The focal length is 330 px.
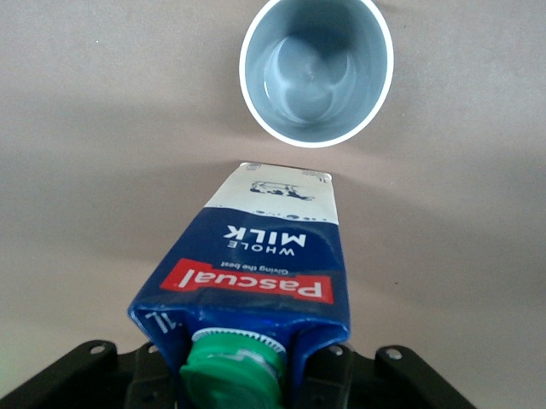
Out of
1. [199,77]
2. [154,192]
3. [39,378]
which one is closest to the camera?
[39,378]

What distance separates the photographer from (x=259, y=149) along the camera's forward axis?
27.9 centimetres

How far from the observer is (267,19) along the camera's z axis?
0.175m

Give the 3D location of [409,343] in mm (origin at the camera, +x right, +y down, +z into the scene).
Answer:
(134, 135, 327)

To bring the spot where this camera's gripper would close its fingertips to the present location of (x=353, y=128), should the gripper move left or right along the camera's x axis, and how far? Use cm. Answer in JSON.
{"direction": "right", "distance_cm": 5.4}

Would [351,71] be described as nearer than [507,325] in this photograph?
Yes

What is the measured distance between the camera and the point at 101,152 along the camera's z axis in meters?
0.293

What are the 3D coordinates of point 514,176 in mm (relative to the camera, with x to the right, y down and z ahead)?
(195, -26, 268)

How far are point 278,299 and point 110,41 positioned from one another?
265mm

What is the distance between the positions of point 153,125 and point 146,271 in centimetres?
14.4

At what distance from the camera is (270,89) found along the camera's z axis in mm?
255

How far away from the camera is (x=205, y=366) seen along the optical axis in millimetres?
92

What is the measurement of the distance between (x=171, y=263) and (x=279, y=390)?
0.174 ft

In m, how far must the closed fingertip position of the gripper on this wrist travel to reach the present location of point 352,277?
0.167

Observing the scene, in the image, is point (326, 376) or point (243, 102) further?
point (243, 102)

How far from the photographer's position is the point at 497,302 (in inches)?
11.99

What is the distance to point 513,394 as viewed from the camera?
1.101 feet

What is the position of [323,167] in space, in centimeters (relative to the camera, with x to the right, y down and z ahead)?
(4.1, -3.4, 27.9)

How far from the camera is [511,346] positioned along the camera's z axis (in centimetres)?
31.8

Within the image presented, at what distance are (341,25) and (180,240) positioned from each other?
0.172m

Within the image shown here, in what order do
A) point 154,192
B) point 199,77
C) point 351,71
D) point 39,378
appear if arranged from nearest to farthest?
1. point 39,378
2. point 351,71
3. point 199,77
4. point 154,192

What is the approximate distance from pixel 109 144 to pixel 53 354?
0.870 feet

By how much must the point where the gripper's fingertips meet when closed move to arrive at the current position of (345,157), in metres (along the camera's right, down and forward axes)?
(0.068, -0.105, 0.110)

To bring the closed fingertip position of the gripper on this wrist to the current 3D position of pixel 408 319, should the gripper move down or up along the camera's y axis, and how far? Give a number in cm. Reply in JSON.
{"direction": "down", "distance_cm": 4.6}

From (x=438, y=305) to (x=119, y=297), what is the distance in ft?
1.045

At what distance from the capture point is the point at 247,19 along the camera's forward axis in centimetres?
24.9

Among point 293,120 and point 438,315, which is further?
point 438,315
